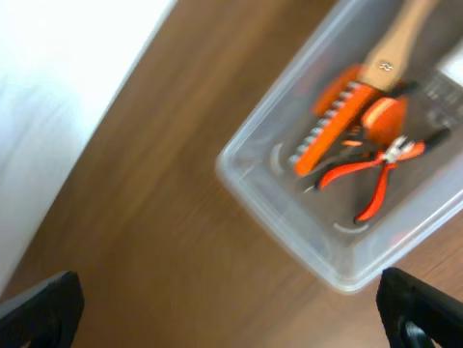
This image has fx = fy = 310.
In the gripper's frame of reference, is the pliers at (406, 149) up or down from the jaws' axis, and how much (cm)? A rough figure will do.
Down 5 centimeters.
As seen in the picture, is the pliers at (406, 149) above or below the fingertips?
Above.
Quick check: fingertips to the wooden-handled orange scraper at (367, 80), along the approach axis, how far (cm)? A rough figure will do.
28 centimeters.
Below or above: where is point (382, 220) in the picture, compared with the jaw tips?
Above.
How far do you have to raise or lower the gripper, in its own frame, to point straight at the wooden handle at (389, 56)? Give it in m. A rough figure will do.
Up 0.04 meters.
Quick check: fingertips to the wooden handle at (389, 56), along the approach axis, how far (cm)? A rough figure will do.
28 centimeters.
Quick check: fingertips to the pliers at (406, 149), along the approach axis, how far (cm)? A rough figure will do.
24 centimeters.
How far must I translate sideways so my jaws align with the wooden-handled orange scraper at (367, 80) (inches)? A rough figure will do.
Right 6 inches.
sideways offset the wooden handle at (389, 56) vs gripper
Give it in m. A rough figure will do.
Right 0.17 meters.
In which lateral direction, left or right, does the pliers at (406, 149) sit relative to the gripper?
Right.
